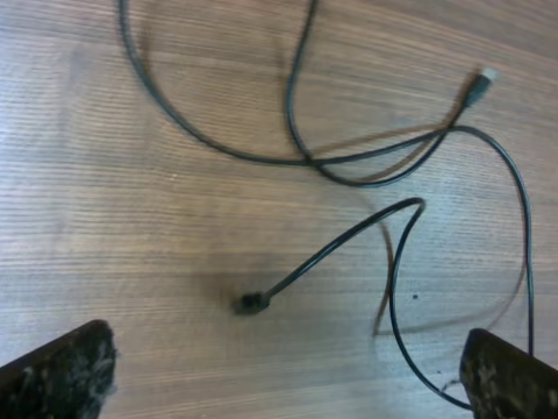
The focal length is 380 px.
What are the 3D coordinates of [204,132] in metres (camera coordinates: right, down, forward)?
(-0.038, -0.039, 0.192)

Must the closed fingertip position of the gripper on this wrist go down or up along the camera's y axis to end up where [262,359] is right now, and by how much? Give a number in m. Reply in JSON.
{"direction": "down", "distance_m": 0.056}

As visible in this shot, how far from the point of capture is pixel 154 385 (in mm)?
209

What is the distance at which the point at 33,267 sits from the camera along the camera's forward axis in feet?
0.591

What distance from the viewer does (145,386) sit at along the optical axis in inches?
8.18

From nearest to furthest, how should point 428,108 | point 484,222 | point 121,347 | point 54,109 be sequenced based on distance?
1. point 54,109
2. point 121,347
3. point 428,108
4. point 484,222

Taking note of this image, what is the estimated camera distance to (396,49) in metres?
0.216

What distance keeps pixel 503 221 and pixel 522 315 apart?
86 mm

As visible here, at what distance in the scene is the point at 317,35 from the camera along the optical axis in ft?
0.659

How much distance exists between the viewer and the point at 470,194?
0.829 ft

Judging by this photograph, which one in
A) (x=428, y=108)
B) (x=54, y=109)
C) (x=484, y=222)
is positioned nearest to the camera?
(x=54, y=109)

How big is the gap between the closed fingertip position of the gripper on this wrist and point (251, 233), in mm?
118

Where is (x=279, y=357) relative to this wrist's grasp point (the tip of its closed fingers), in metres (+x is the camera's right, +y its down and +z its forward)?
(-0.002, 0.057, 0.135)

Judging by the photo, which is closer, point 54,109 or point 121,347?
point 54,109

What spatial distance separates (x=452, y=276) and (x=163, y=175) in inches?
8.04

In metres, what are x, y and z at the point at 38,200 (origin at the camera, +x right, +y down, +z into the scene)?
(-0.110, -0.004, 0.176)

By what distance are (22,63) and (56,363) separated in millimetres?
146

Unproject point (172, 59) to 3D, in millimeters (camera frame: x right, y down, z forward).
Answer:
(-51, -71, 182)

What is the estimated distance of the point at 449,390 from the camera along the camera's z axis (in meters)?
0.282

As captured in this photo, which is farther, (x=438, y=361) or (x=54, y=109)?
(x=438, y=361)

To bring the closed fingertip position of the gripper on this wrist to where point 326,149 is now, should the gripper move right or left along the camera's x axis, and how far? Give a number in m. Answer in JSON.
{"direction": "right", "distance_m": 0.024}

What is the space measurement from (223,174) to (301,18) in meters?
0.091

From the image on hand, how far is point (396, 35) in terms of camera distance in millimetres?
215

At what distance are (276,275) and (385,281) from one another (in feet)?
0.248

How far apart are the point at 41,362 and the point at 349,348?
0.206 metres

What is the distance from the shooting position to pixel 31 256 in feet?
0.588
